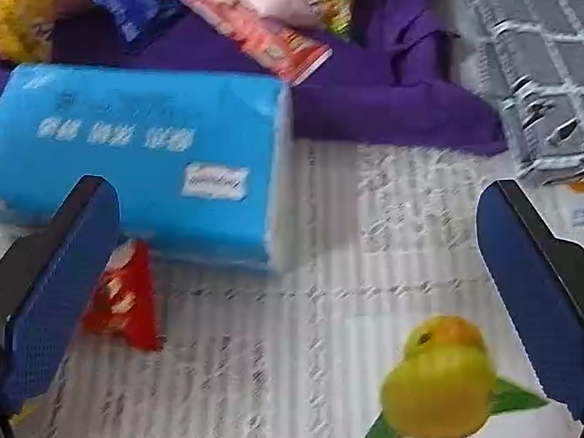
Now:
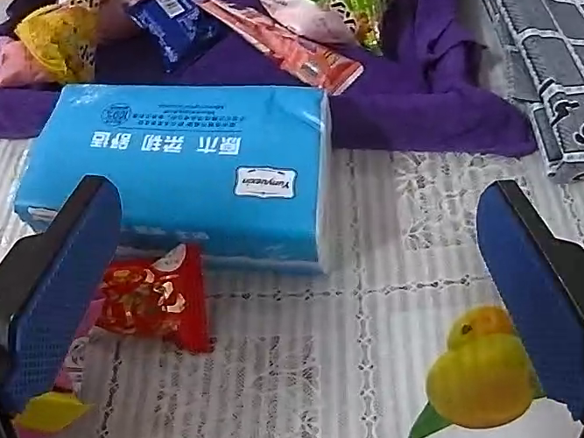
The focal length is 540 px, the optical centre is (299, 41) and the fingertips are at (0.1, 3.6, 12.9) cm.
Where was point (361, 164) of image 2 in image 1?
[322, 157]
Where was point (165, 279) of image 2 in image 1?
[113, 275]
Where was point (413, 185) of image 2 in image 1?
[375, 182]
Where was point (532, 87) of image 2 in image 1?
[506, 83]
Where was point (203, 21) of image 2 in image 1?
out of view
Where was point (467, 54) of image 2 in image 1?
[439, 45]
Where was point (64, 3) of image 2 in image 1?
out of view
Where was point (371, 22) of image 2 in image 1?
[340, 5]
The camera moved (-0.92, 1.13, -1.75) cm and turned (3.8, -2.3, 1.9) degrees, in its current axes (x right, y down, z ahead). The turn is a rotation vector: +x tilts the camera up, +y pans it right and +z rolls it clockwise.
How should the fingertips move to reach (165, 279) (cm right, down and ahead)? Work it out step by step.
In image 1: (113, 275)
Lens distortion: too large to triangulate
Depth by eye ~ 22.3 cm
Right of the camera ~ -6.1 cm
Down from the camera ~ 10.8 cm
From the fingertips = (right, down, depth) - fingertips = (-6.1, 10.8, 22.3) - (0.1, 3.6, 12.9) = (-6.2, 7.2, 9.4) cm
Between the fingers? no
